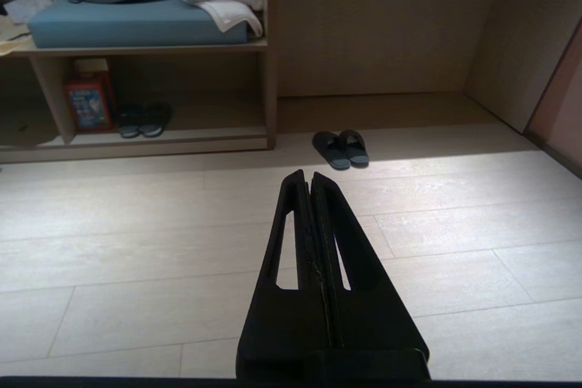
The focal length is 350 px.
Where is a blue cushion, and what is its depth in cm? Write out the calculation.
Position in the image: (166, 22)
Endpoints: (28, 23), (246, 23)
Span in pixels = 246 - 28 = 218 px
Actual span ≈ 69.7 cm
Distance from the camera = focal length * actual span / span in pixels = 350 * 69.7 / 218 = 111.9 cm
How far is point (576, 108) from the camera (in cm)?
135.4
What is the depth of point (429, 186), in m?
1.303
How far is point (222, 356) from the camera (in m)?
0.781
